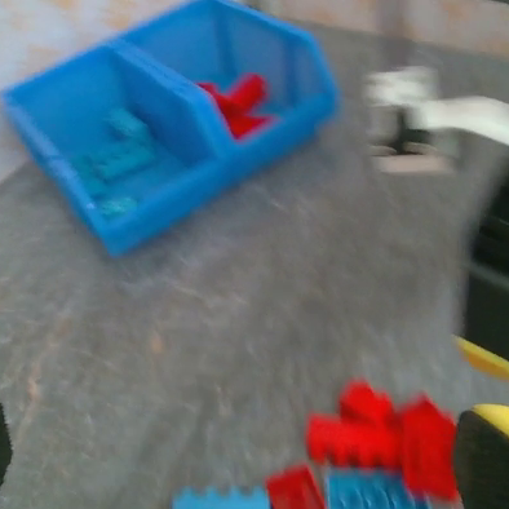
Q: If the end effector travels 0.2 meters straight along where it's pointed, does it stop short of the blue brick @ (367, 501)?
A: no
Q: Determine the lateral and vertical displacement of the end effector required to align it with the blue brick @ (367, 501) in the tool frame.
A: 0.088 meters to the right, 0.221 meters down
